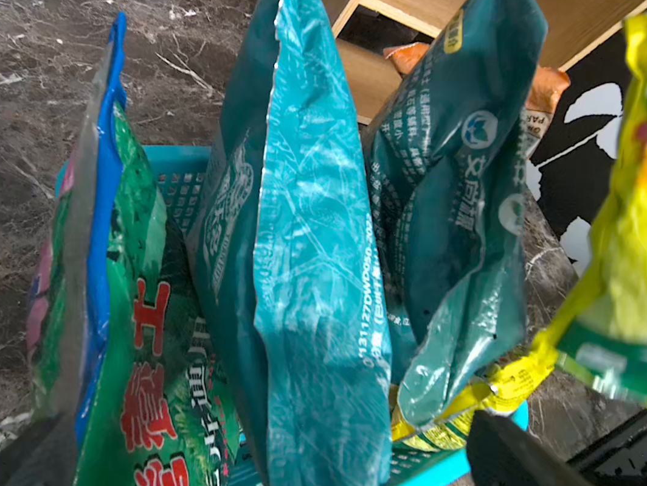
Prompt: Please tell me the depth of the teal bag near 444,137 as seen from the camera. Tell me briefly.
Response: Looks like 0.214 metres.

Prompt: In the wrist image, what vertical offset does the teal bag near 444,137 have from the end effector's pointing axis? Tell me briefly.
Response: Offset is 0.020 metres up.

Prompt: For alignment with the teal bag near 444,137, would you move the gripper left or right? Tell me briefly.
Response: Confirmed: right.

